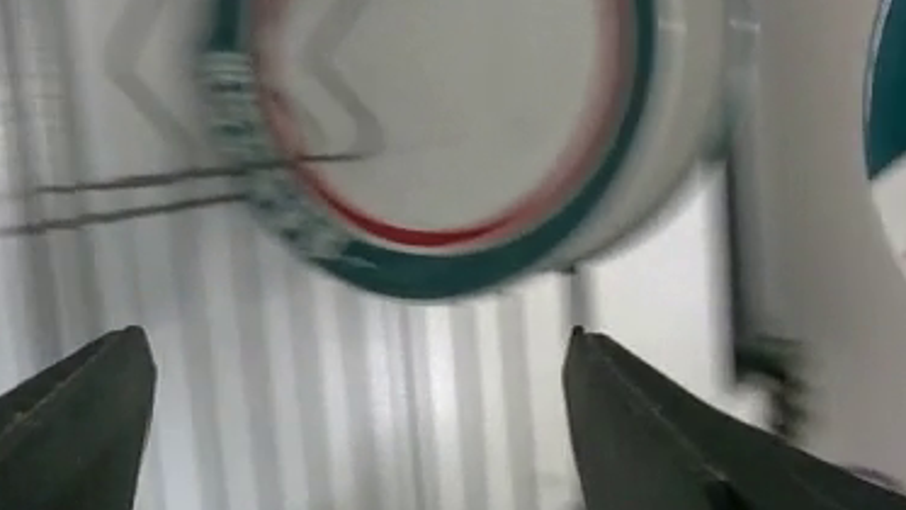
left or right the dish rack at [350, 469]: left
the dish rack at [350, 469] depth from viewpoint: 19.0 inches
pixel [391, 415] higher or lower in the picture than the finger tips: lower
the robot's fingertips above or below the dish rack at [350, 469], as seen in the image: above
